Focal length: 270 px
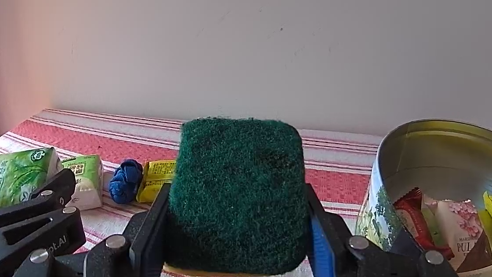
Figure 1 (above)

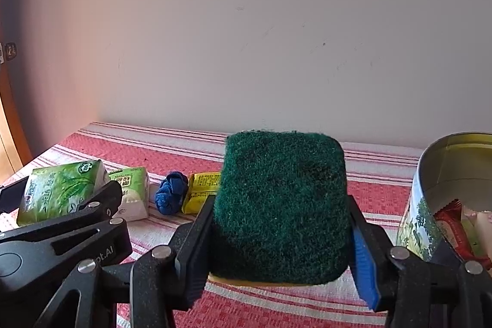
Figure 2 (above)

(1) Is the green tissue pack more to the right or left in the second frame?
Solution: left
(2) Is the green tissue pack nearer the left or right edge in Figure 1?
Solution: left
